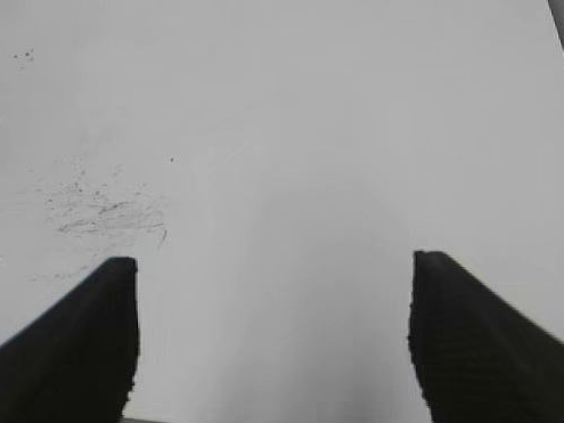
(1) Judging by depth only, is point column 59, row 167 nearer to the viewer than point column 87, row 293? Answer yes or no.
Solution: No.
(2) What's the camera's distance to point column 65, row 311? Answer in a sentence.
Solution: The distance between the lens and point column 65, row 311 is 94 millimeters.
(3) camera to point column 86, row 341 distance pls
Answer in a sentence.
Solution: Seen from the camera, point column 86, row 341 lies at a depth of 92 millimeters.
(4) From the camera, how far is point column 24, row 320? Answer in a sentence.
Solution: The range from the camera to point column 24, row 320 is 360 millimeters.
